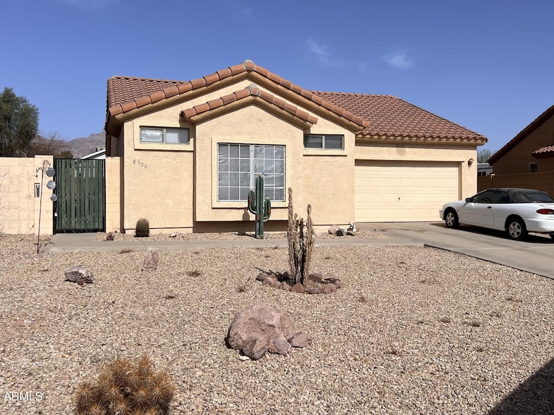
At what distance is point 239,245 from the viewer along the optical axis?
1100cm

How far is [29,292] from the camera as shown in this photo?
259 inches

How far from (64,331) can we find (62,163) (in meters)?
8.74

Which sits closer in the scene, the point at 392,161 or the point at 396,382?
the point at 396,382

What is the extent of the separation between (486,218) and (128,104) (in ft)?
33.1

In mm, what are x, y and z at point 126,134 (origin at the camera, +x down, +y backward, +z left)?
(-1823, -12378, 3747)

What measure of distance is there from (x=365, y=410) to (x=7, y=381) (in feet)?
9.43

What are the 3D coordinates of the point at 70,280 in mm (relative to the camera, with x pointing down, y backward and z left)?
(1052, -7203, 2988)

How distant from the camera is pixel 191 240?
38.2 feet

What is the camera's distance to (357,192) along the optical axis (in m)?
16.6

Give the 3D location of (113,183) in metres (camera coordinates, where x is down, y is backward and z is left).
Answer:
(-0.63, -13.00, 4.27)

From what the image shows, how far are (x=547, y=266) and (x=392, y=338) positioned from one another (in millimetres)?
5572

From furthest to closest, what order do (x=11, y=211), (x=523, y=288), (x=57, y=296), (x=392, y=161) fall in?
(x=392, y=161)
(x=11, y=211)
(x=523, y=288)
(x=57, y=296)

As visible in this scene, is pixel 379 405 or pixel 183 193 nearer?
pixel 379 405

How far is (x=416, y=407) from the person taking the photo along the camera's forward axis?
3904 millimetres

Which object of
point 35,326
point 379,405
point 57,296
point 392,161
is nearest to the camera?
point 379,405

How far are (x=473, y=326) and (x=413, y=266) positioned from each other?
349 cm

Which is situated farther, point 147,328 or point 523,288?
point 523,288

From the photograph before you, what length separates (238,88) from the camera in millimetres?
13502

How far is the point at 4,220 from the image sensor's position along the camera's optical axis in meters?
12.5

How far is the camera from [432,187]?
17373mm

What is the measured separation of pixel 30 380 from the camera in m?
4.09

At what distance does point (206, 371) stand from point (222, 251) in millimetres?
5917
